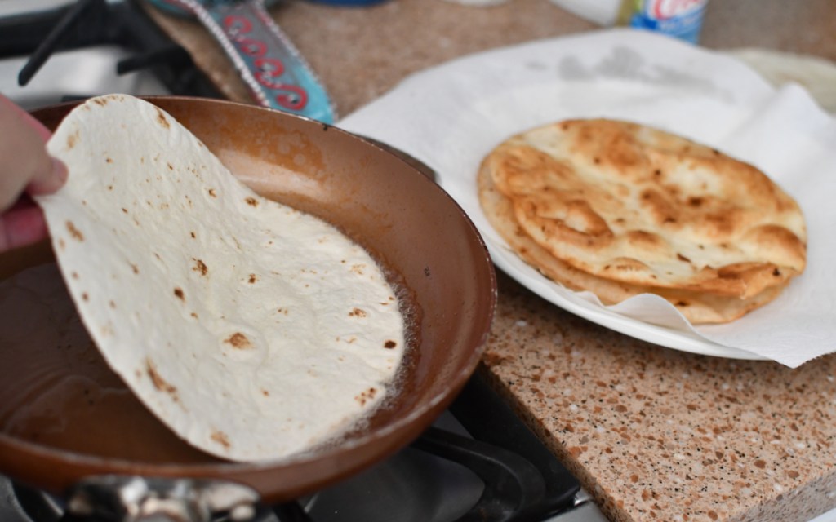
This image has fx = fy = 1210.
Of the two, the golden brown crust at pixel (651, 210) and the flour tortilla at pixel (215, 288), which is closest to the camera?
the flour tortilla
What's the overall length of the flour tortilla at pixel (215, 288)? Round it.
roughly 18 cm
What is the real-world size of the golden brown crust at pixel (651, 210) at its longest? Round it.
roughly 19 cm
